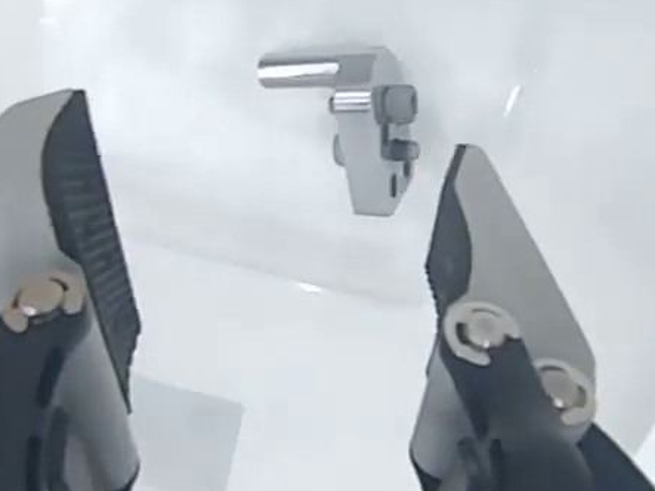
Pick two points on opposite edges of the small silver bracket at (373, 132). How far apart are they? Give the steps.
Physical size ≈ 4.7 cm
Endpoints: (312, 49), (409, 182)
Size in pixels = √((409 - 312)² + (182 - 49)²) = 165 px
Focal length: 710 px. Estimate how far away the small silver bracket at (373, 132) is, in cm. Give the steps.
Depth = focal length × physical size / size in pixels = 710 × 4.7 / 165 = 20.2 cm
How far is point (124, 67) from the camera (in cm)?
20.1
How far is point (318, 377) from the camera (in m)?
0.23
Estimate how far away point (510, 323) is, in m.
0.09
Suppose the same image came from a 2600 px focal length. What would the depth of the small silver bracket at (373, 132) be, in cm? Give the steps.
Depth = focal length × physical size / size in pixels = 2600 × 4.7 / 165 = 74.1 cm
